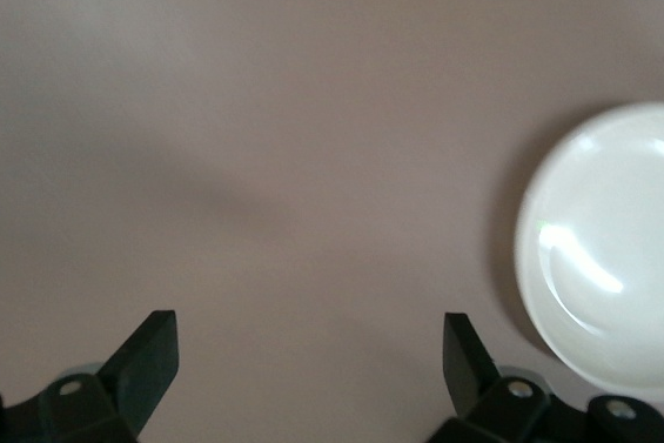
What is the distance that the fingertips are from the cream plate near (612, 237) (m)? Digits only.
0.251
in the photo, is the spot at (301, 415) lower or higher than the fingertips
lower
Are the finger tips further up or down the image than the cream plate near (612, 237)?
down
